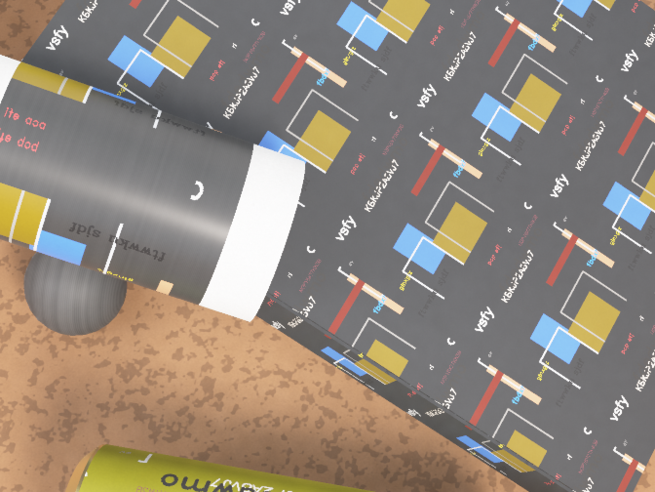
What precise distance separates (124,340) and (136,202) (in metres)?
0.14

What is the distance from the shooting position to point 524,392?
1.494ft

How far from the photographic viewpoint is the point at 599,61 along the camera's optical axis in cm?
48.5

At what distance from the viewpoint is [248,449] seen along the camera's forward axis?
49.6 cm

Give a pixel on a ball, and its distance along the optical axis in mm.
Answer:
[71,296], 495 mm

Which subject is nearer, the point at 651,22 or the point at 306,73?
the point at 306,73

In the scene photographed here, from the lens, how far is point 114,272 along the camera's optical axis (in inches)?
16.00

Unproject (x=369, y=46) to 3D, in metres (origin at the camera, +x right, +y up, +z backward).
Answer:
(0.013, 0.062, -0.466)

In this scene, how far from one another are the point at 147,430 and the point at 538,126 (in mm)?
163

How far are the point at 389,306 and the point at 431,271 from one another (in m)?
0.02

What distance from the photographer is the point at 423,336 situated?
0.45 metres

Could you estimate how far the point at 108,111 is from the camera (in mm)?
398

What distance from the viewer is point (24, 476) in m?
0.49

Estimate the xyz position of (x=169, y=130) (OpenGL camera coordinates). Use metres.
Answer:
(-0.042, 0.031, -0.401)

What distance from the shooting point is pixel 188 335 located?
1.707 feet

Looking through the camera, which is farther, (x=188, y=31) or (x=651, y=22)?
(x=651, y=22)

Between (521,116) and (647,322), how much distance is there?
0.08 metres
